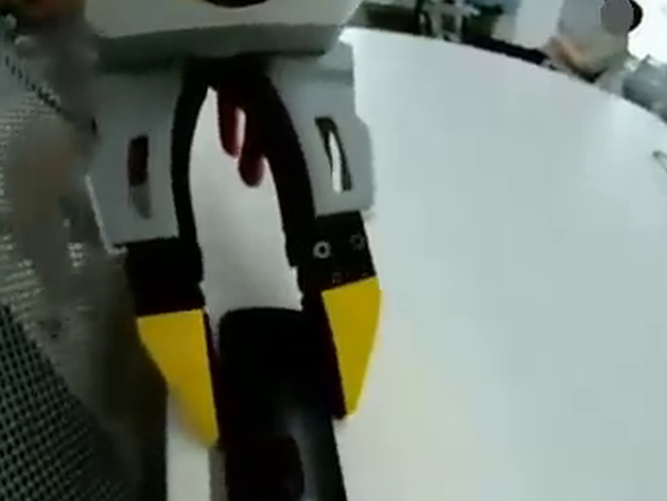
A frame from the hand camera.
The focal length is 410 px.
At what distance from the camera does the point at <351, 235> appear?
Answer: 5 inches
Work out whether the point at <423, 429> or the point at <468, 233> is the more distant one.
Answer: the point at <468, 233>
What depth would a depth sensor at the camera report for the point at <550, 298>?
Answer: 8 inches
Can you tell if the point at <231, 32> is closer to the camera than the point at <313, 157>?
Answer: yes
Camera-to-point at <458, 38> range?
Answer: 81 inches
